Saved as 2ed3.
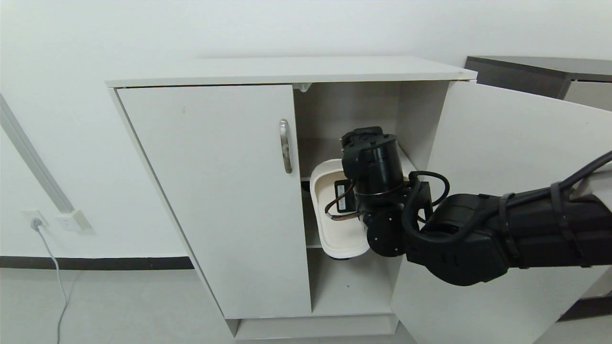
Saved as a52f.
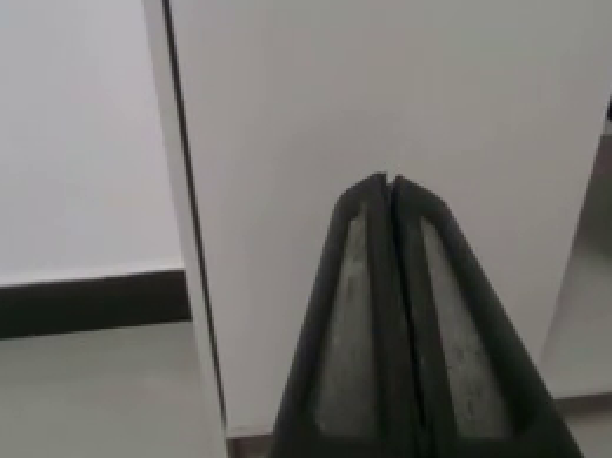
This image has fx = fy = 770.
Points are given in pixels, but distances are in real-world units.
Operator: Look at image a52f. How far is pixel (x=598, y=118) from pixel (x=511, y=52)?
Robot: 8.7 cm
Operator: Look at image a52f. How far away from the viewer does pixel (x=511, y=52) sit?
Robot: 46.7 cm
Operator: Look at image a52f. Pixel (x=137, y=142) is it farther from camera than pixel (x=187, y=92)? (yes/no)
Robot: Yes
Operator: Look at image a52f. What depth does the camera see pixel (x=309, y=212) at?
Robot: 52.0 cm
